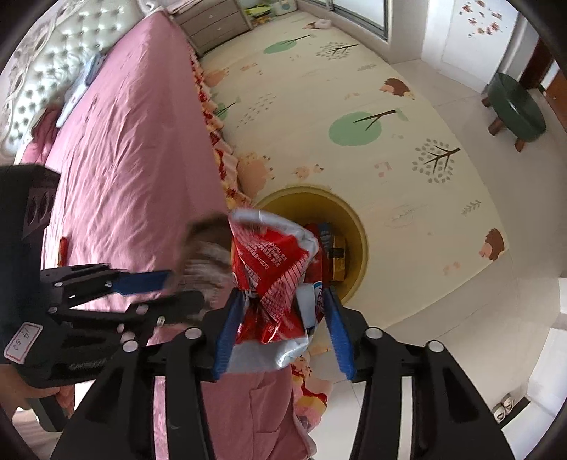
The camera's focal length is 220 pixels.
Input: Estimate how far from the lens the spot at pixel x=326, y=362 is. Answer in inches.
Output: 25.8
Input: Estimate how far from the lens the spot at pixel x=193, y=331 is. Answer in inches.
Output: 3.0
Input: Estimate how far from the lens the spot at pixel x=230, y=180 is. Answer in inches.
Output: 24.9
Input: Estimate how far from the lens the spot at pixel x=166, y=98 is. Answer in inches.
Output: 15.2
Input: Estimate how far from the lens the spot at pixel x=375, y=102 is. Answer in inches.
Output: 27.8
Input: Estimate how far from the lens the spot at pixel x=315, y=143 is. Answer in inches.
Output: 29.5
